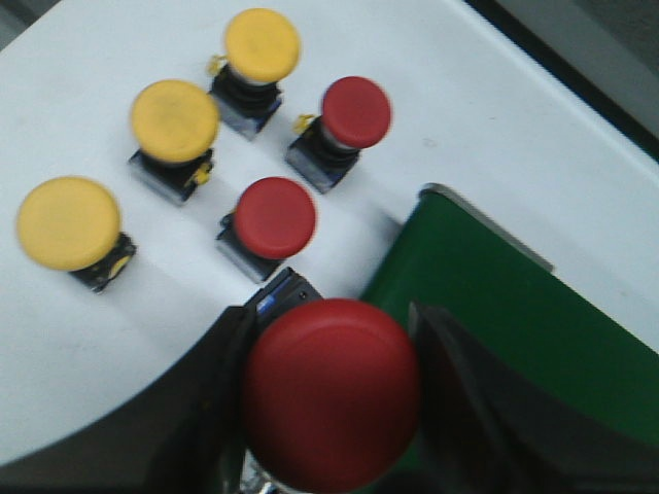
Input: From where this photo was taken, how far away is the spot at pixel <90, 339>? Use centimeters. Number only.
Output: 26.2
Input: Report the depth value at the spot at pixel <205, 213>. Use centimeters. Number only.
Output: 29.4
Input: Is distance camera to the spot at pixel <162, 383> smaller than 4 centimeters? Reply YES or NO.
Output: NO
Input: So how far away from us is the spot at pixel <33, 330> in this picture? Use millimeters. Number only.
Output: 255
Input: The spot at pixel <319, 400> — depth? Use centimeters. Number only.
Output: 9.9
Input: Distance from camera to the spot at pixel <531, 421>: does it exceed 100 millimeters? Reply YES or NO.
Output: NO
